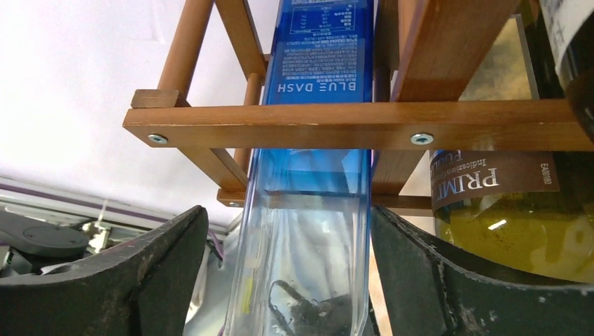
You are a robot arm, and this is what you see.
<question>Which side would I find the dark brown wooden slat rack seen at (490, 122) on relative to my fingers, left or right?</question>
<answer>right</answer>
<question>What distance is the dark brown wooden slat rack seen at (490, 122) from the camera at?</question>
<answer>92 millimeters</answer>
